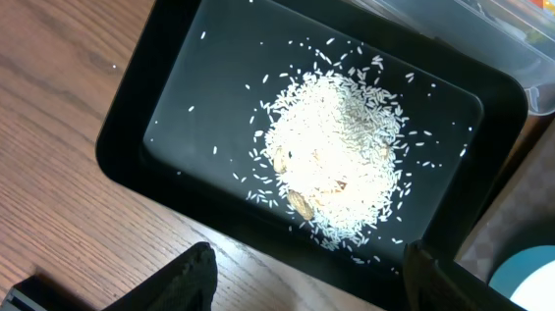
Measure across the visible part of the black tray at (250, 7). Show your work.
Actual span ≈ 27.5 cm
Edge pixels: (136, 48), (481, 208)
Apparent span = √((481 - 136)² + (208 - 48)²) = 380 px
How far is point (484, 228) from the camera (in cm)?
26.0
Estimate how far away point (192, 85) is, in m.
0.265
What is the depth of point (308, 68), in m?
0.260
